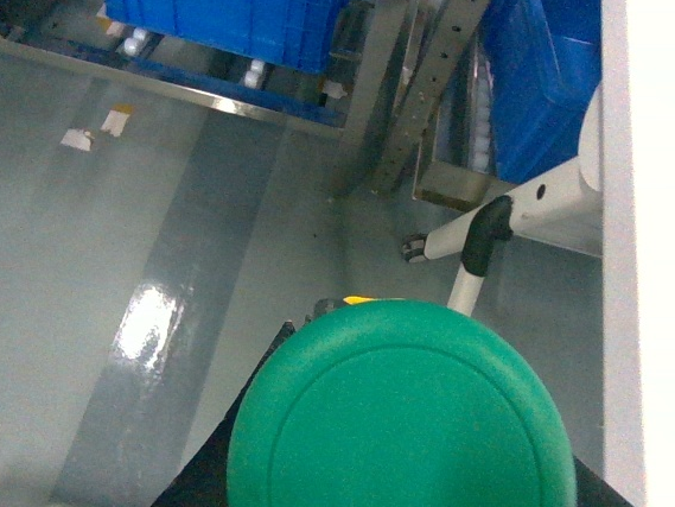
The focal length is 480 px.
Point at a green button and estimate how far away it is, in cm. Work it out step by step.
Position in the image: (400, 413)
Edges: (242, 403), (553, 403)
Apparent span = 553 - 242 = 311 px
Physical span ≈ 4.1 cm
Depth = focal length × physical span / apparent span = 480 × 4.1 / 311 = 6.3 cm
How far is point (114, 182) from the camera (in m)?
1.028
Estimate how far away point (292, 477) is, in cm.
6.1
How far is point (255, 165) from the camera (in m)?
1.095
